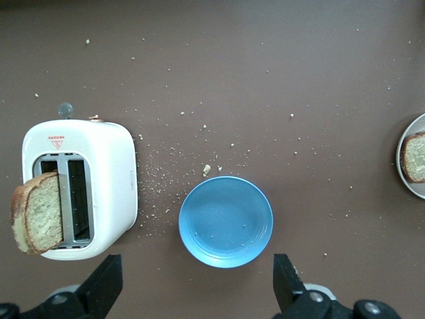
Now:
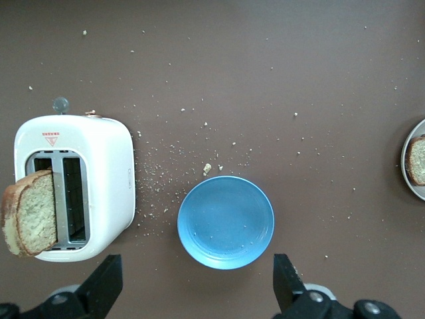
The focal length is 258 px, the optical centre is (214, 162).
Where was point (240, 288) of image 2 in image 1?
[241, 287]
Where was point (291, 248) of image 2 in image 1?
[291, 248]
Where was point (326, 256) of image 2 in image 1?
[325, 254]
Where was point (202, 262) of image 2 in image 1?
[203, 261]
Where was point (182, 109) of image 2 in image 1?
[182, 112]
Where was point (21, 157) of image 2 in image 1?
[29, 160]
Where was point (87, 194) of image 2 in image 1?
[91, 194]
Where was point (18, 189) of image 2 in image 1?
[27, 190]
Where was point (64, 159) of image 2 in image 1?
[69, 161]
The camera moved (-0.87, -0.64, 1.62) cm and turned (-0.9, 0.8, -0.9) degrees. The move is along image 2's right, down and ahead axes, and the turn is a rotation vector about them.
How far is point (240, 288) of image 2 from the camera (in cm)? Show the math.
Same point in image 1: (241, 287)
Lens distortion: small
Without the rotation = (241, 287) rotated by (0.9, -0.8, 0.9) degrees = (235, 282)
Parallax in y = 282 − 288 = -6 px, too small to triangulate
Depth ≈ 56.5 cm
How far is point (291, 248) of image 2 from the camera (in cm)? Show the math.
Same point in image 1: (291, 248)
Lens distortion: small
Without the rotation = (291, 248) rotated by (0.9, -0.8, 0.9) degrees = (285, 244)
Parallax in x = 285 − 291 = -6 px, too small to triangulate
Depth ≈ 55.7 cm
